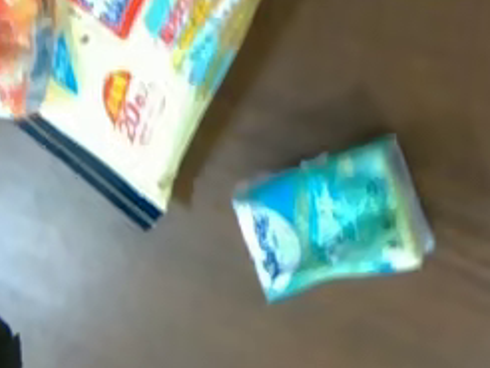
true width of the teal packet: 2.0 in
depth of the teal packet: 10.3 in
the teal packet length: 3.0 in
